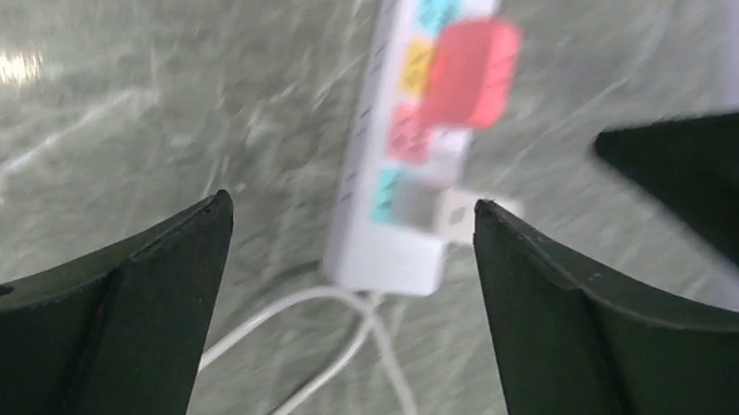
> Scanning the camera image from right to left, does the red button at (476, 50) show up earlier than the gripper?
Yes.
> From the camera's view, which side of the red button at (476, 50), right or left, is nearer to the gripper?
Left.
